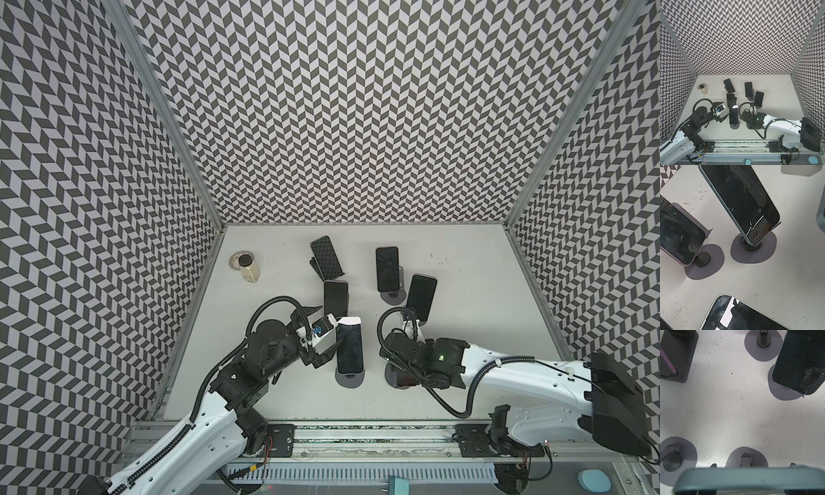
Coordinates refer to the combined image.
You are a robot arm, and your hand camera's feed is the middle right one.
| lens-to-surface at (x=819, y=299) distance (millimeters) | 327 |
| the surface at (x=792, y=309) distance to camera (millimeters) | 323 |
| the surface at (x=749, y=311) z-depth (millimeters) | 187 |
